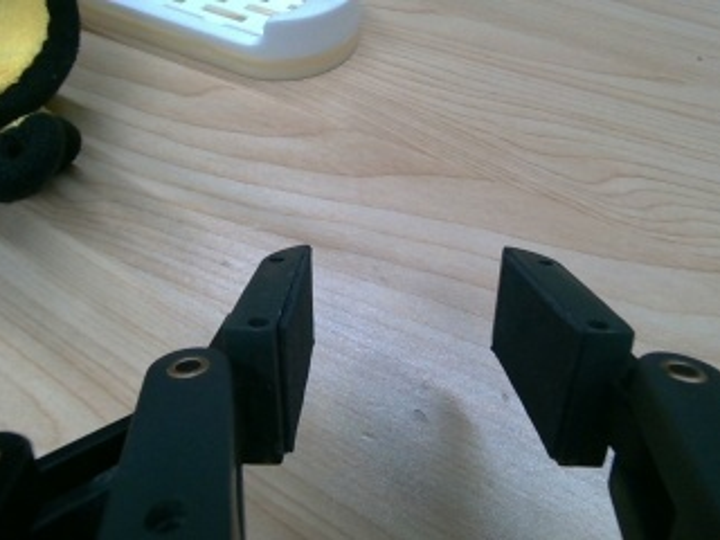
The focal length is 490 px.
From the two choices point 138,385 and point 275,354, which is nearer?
point 275,354

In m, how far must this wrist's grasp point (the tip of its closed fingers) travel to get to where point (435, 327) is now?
0.026

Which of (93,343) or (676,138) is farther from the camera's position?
(676,138)

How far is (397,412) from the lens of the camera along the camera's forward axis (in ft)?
0.397

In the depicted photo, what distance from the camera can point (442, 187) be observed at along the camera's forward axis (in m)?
0.165

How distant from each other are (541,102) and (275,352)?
6.52 inches

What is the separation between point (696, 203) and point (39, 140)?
0.204 metres

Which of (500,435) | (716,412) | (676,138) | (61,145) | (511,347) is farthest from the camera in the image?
(676,138)

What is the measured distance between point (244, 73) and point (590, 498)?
18.7 centimetres

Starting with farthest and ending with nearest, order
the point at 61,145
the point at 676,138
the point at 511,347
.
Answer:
the point at 676,138 > the point at 61,145 > the point at 511,347

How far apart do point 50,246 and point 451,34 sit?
18.2 centimetres

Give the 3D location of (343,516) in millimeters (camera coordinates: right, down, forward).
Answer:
(-4, 55, 108)

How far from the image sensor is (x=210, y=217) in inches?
6.16

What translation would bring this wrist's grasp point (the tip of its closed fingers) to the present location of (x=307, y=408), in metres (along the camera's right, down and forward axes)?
(-0.023, 0.026, 0.009)

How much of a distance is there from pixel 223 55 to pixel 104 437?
0.560 ft

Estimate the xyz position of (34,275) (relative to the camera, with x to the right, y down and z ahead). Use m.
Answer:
(-0.095, 0.002, 0.143)

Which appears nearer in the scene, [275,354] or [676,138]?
[275,354]

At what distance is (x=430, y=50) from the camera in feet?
0.697

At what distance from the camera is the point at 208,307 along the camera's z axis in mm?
138

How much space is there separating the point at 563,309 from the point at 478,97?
13.9 centimetres

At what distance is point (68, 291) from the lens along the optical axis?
0.140 metres

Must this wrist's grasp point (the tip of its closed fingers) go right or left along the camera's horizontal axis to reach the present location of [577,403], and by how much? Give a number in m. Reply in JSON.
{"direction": "right", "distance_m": 0.023}

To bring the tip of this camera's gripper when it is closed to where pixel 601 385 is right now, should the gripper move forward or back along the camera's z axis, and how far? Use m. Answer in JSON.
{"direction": "back", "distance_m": 0.039}

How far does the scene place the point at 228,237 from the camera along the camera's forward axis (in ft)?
0.498

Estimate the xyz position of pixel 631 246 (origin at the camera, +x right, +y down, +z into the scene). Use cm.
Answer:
(8.5, -0.7, 15.1)

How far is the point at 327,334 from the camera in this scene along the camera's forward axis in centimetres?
13.3

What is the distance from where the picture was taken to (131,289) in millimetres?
141
